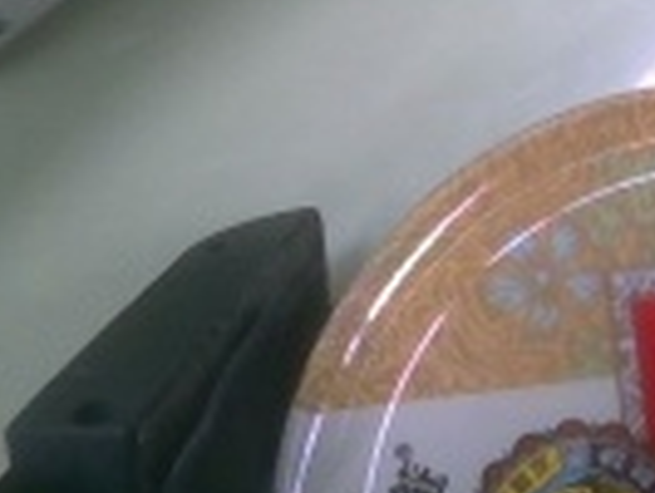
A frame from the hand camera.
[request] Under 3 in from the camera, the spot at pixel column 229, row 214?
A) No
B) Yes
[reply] A)
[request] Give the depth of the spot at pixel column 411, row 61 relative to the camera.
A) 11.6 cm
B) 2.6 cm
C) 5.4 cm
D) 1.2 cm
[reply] A)
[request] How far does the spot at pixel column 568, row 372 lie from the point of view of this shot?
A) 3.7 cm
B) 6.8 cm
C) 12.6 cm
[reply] B)
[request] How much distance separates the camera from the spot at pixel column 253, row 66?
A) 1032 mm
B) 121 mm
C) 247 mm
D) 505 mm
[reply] B)
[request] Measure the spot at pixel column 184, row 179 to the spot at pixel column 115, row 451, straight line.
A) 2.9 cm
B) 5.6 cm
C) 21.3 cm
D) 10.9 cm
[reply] B)
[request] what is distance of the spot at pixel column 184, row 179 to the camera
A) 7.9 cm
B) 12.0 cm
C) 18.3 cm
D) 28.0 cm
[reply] B)
